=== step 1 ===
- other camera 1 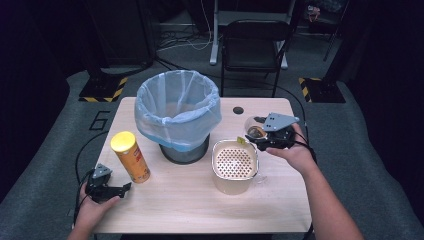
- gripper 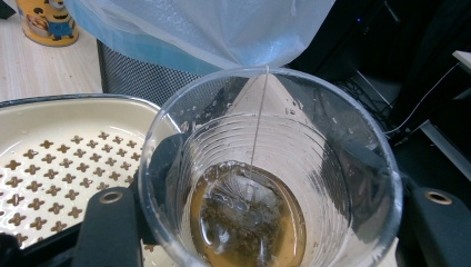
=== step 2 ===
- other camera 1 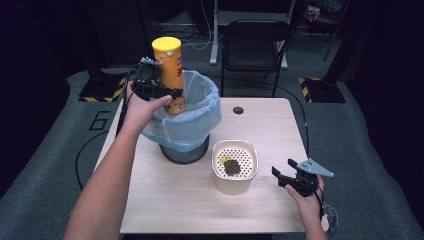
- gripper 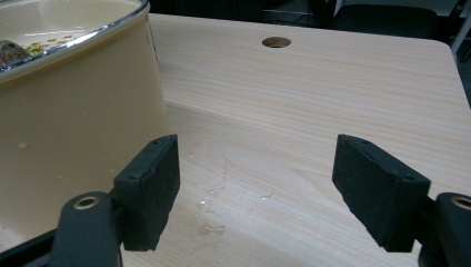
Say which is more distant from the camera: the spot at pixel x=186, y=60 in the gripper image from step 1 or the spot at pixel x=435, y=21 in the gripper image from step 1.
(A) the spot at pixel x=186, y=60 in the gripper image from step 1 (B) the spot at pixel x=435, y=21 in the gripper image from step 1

(B)

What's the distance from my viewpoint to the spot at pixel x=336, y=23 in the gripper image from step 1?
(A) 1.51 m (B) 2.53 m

(A)

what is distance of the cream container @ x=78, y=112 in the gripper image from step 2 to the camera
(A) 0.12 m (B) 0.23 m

(A)

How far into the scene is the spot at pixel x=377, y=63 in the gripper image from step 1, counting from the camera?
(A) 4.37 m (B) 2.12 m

(B)

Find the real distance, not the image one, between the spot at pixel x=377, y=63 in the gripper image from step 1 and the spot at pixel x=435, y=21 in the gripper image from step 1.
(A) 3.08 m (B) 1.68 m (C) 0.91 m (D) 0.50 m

(D)

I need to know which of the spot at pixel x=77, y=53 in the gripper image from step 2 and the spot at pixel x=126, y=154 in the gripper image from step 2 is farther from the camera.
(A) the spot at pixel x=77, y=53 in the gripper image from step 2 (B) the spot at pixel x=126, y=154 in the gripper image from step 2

(B)

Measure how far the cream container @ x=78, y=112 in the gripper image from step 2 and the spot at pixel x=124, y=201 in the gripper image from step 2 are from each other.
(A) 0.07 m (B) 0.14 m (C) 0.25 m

(A)

